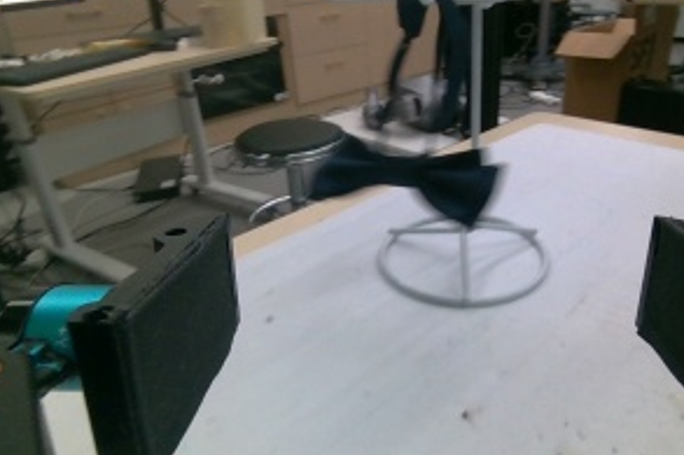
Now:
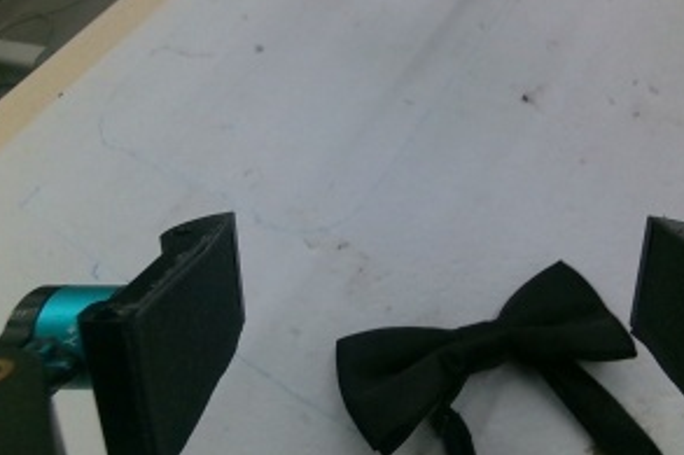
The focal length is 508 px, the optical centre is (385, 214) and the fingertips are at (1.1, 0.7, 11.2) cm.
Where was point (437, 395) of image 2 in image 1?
out of view
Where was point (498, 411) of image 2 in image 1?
out of view
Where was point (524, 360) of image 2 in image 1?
out of view
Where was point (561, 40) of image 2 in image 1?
[512, 371]
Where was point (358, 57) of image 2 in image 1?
[342, 345]
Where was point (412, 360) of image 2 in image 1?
out of view
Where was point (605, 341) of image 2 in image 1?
out of view
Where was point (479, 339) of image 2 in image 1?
out of view
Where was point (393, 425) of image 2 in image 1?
out of view
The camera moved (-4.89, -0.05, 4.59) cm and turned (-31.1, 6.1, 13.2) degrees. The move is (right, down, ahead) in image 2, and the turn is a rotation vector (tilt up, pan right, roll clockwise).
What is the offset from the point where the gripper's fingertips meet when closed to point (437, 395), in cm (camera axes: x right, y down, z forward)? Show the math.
Match in image 1: out of view, so can't triangulate
Depth by eye ≈ 16.3 cm
Right of the camera = (x - centre x) · depth / focal length = (437 - 385) · 16.3 / 508 = 1.7 cm
Down from the camera = (y - centre y) · depth / focal length = (395 - 214) · 16.3 / 508 = 5.8 cm
From the fingertips = (right, down, depth) - fingertips = (1.7, 5.8, 16.3) - (1.1, 0.7, 11.2) = (0.6, 5.1, 5.1) cm
Between the fingers? no
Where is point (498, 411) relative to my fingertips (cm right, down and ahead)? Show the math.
Match in image 1: out of view, so can't triangulate
Depth by eye ≈ 17.4 cm
Right of the camera = (x - centre x) · depth / focal length = (498 - 385) · 17.4 / 508 = 3.9 cm
Down from the camera = (y - centre y) · depth / focal length = (411 - 214) · 17.4 / 508 = 6.7 cm
From the fingertips = (right, down, depth) - fingertips = (3.9, 6.7, 17.4) - (1.1, 0.7, 11.2) = (2.8, 6.0, 6.2) cm
Between the fingers? no
